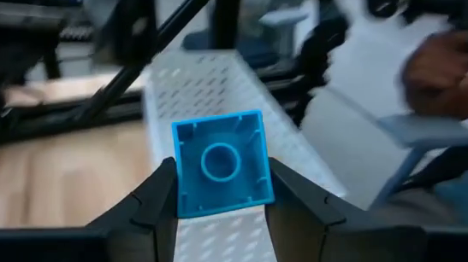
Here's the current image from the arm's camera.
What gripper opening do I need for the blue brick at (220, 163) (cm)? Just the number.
2.9
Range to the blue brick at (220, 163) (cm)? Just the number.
9.3
